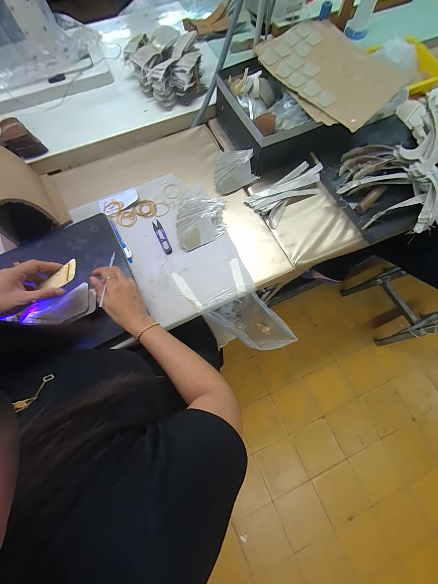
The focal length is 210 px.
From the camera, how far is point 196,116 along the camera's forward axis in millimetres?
622

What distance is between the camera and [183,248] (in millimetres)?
514

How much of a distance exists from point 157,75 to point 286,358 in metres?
1.21

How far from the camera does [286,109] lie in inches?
19.84

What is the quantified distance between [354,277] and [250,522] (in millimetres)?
1339

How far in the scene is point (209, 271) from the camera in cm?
49.8

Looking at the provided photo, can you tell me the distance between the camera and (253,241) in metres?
0.51

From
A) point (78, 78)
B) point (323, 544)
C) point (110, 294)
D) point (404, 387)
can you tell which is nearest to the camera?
point (110, 294)

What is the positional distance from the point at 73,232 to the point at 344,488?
4.756ft

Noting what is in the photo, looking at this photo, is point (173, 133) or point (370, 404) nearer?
point (173, 133)

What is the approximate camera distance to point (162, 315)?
18.59 inches

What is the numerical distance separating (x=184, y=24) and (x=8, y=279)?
87.8 centimetres

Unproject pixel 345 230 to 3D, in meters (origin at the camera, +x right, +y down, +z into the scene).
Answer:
(0.317, -0.154, 0.533)

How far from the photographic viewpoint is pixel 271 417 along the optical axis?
1.06 metres

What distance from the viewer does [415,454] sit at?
3.262 ft

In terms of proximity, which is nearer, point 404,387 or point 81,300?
point 81,300

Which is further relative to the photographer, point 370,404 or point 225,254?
point 370,404

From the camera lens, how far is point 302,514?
0.95 meters

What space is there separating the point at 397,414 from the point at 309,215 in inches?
44.98

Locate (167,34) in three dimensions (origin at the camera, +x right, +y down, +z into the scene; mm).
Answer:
(-141, -704, 581)

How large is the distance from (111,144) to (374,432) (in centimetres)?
159.2

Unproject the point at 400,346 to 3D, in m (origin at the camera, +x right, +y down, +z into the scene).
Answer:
(0.964, 0.287, 1.133)

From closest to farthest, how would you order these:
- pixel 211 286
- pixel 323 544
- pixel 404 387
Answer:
pixel 211 286 → pixel 323 544 → pixel 404 387
